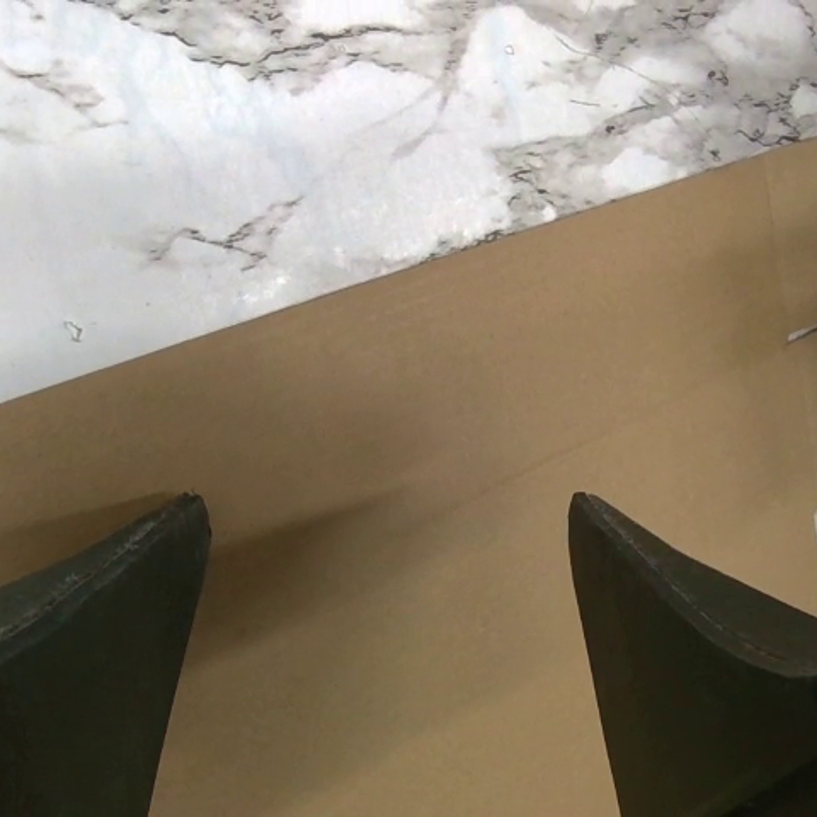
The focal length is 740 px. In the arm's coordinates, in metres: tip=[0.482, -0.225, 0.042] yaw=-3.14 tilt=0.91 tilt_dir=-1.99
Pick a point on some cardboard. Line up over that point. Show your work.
Cardboard: pixel (390, 421)
Going straight down, the gripper lands at: (342, 493)
Gap right in the image ≈ 0.012 m
Gap up in the image ≈ 0.016 m
Image right, in the arm's axes = (cos(yaw), sin(yaw)) = (cos(-3.14), sin(-3.14)) = (-1.000, -0.002)
Image up, in the arm's axes = (-sin(yaw), cos(yaw)) = (0.002, -1.000)
Move = gap right × image right + gap up × image up = 0.012 × (-1.000, -0.002) + 0.016 × (0.002, -1.000) = (-0.012, -0.016) m
Target = tip + move = (0.482, -0.225) + (-0.012, -0.016) = (0.470, -0.241) m
Length of the move = √((-0.012)² + (-0.016)²) = 0.02000 m
Already lined up (within 0.02 m)? 0.02000 ≥ 0.02, so no
